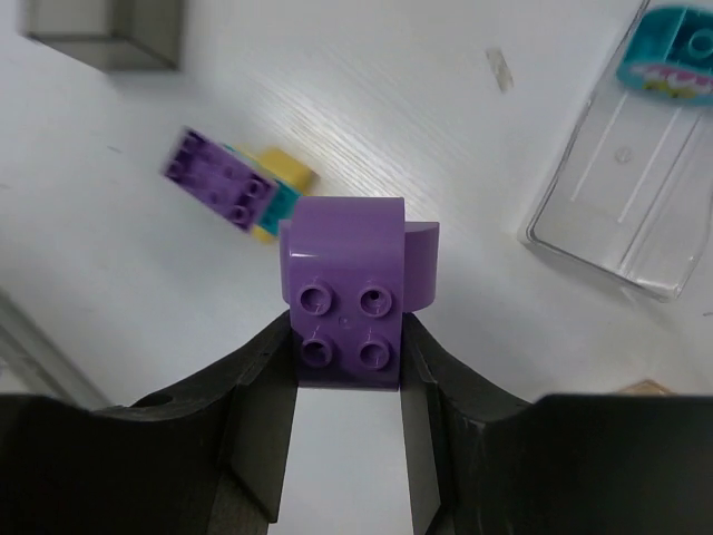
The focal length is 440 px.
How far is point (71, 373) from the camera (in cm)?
36.3
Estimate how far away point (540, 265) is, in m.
0.288
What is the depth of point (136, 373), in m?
0.352
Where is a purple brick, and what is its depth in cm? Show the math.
Pixel: (206, 169)
Endpoints: (203, 203), (234, 157)
Span in pixels = √((234 - 203)² + (203 - 157)²) = 55 px
Actual span ≈ 3.1 cm
Distance = focal length · actual span / span in pixels = 440 · 3.1 / 55 = 24.8 cm
